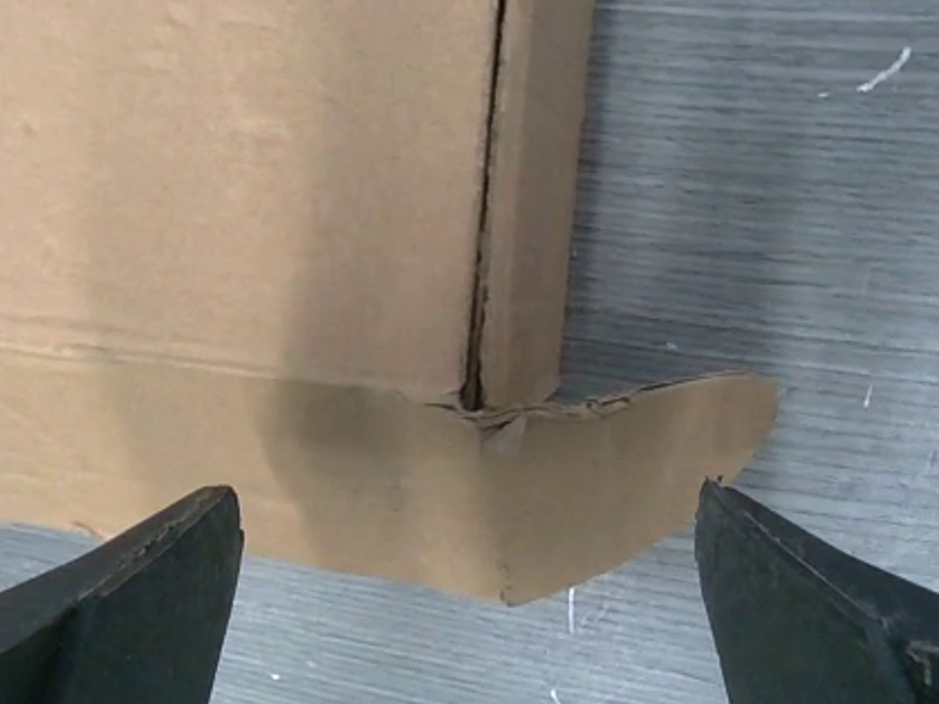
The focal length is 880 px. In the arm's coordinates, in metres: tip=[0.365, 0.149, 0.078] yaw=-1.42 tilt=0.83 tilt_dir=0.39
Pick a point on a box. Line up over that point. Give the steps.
Box: pixel (173, 151)
Spot straight below the gripper: (462, 498)
Offset right in the picture ≈ -0.052 m
Offset up in the picture ≈ 0.060 m
Picture right, in the arm's axes = (cos(yaw), sin(yaw)) = (cos(-1.42), sin(-1.42)) = (0.150, -0.989)
Picture up, in the arm's axes = (-sin(yaw), cos(yaw)) = (0.989, 0.150)
Move = offset right × picture right + offset up × picture up = -0.052 × (0.150, -0.989) + 0.060 × (0.989, 0.150) = (0.052, 0.060) m
Target = tip + move = (0.365, 0.149) + (0.052, 0.060) = (0.417, 0.209) m
Length of the move = √(0.052² + 0.060²) = 0.079 m
Lined up to begin with (within 0.02 m)? 0.079 ≥ 0.02, so no
